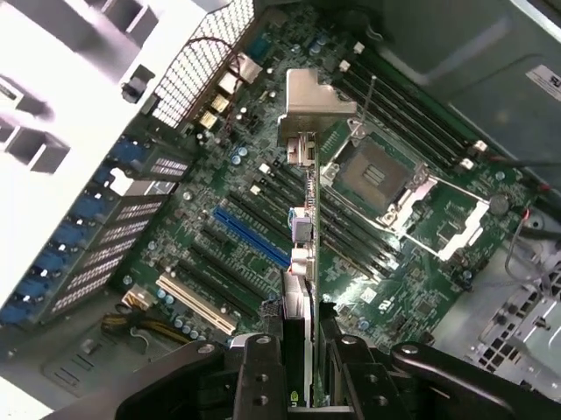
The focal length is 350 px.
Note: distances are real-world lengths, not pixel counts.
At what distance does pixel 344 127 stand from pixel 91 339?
273mm

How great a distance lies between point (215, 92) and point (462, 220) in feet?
0.85

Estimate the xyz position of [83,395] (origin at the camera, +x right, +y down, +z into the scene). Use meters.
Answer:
(-0.120, 0.111, 0.208)

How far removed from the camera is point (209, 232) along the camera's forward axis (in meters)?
0.32

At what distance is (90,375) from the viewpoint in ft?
0.74

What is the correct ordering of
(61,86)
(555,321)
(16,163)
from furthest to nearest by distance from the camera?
(61,86) → (16,163) → (555,321)

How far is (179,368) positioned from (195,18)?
159 mm

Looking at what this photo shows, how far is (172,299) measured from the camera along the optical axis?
0.32 m

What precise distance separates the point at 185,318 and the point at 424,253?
0.780 feet

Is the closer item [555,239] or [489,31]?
[489,31]

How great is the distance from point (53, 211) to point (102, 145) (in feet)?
0.14

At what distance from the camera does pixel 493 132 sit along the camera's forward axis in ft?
1.00

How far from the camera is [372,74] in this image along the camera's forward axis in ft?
1.03

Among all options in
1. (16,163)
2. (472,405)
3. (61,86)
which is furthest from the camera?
(61,86)

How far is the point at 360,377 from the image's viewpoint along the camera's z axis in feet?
0.28

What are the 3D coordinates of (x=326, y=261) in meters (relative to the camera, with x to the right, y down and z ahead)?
(0.045, 0.045, 0.329)

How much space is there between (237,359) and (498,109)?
284 millimetres

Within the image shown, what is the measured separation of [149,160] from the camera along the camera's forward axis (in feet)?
0.71

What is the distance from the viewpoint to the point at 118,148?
0.20 metres

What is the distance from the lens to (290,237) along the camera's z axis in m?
0.32

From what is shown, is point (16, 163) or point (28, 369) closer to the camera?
point (28, 369)

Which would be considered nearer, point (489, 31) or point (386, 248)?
point (489, 31)

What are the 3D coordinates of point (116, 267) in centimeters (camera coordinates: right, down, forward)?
(-15.1, 4.9, 31.7)
